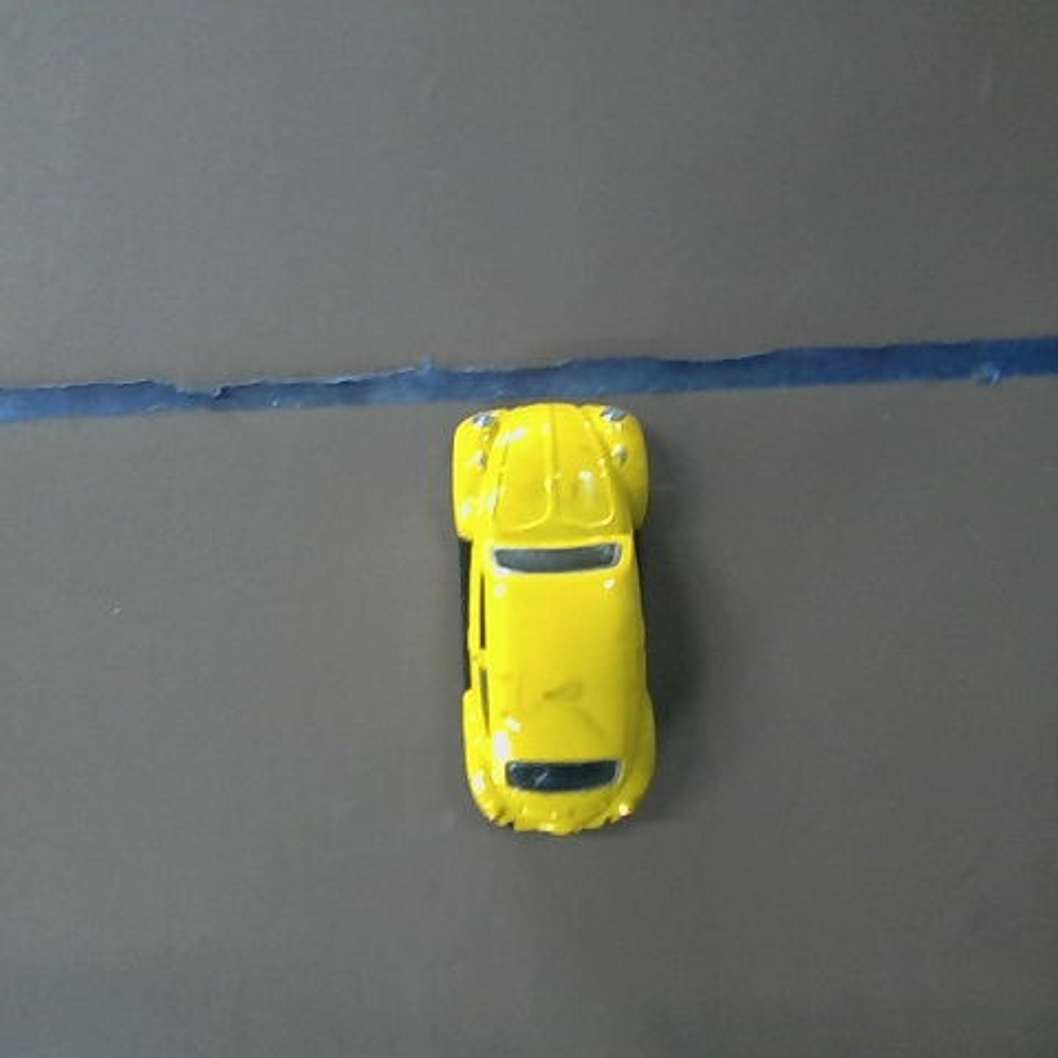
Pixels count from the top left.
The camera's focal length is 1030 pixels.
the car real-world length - 10.5 cm
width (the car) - 4.3 cm
